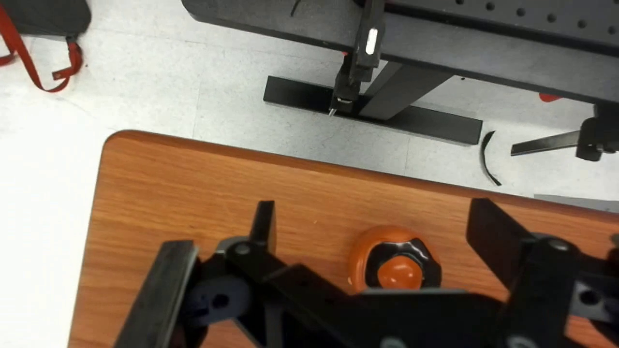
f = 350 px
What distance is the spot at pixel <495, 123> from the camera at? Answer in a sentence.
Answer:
The spot at pixel <495, 123> has a depth from the camera of 39.5 in.
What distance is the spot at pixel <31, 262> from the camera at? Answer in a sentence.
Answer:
The spot at pixel <31, 262> has a depth from the camera of 39.4 in.
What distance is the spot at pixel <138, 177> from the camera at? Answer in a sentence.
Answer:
The spot at pixel <138, 177> has a depth from the camera of 9.9 in.
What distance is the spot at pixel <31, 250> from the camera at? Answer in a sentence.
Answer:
The spot at pixel <31, 250> has a depth from the camera of 39.4 in.
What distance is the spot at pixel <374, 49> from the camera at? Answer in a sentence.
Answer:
The spot at pixel <374, 49> has a depth from the camera of 10.6 in.
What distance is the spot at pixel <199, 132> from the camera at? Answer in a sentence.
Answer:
The spot at pixel <199, 132> has a depth from the camera of 39.7 in.
